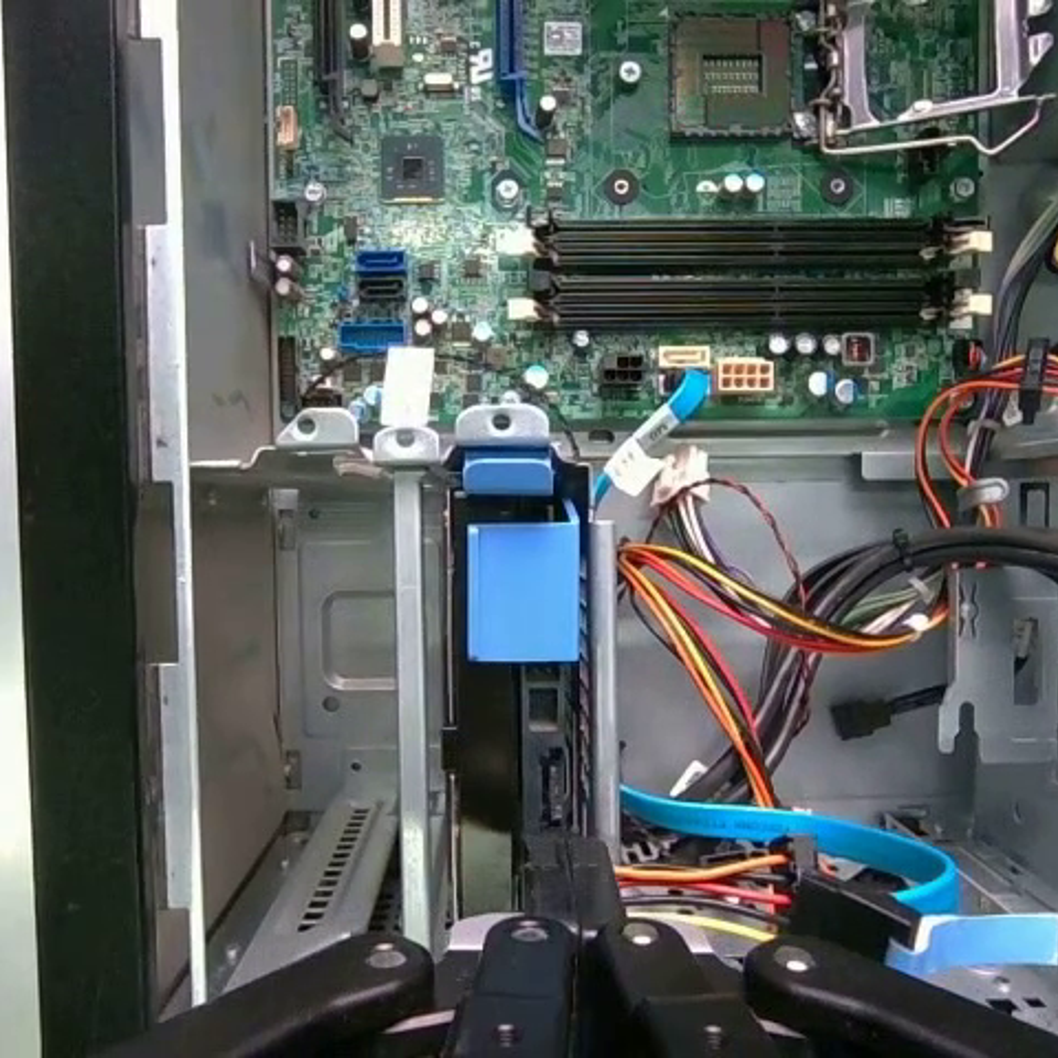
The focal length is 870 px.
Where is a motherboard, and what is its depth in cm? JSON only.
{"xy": [576, 197], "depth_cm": 30.1}
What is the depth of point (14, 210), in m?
0.14
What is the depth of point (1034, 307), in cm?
31.5
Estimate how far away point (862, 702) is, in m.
0.32
